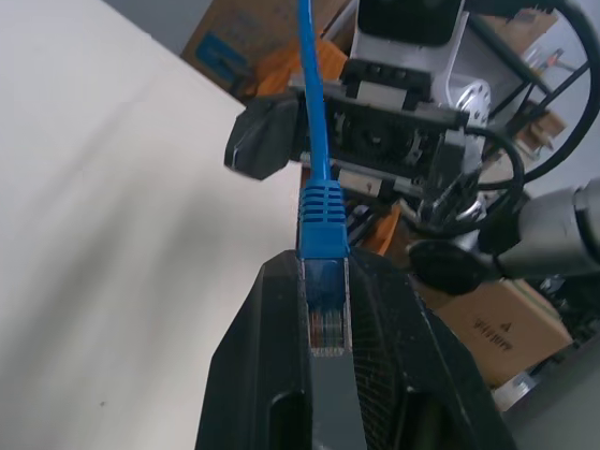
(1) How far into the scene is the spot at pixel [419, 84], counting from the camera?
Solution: 16.7 centimetres.
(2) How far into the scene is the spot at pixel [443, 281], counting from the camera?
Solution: 35.8 centimetres.
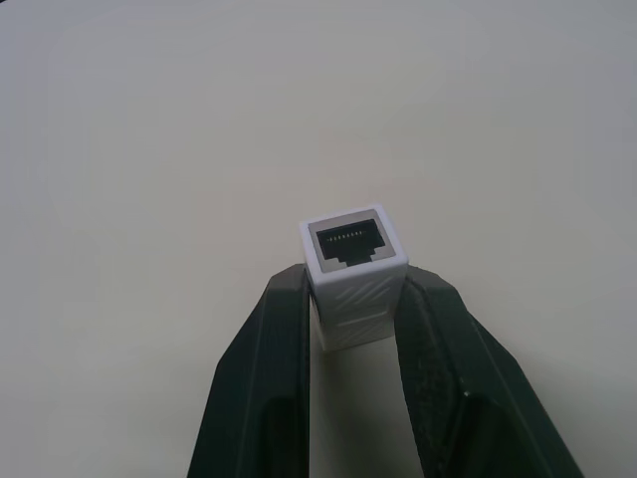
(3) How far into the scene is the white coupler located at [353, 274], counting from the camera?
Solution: 8.4 centimetres.
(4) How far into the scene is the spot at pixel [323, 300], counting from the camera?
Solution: 8.9 centimetres.
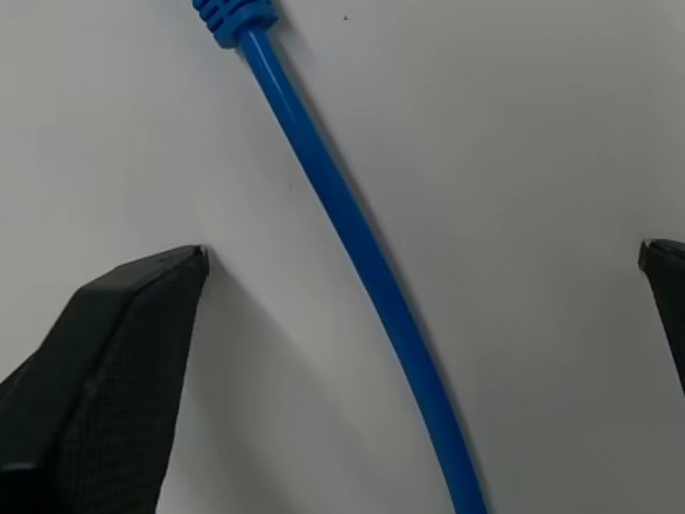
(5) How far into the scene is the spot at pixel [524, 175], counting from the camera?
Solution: 10.5 centimetres.
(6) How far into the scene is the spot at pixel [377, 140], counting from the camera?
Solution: 10.5 centimetres.
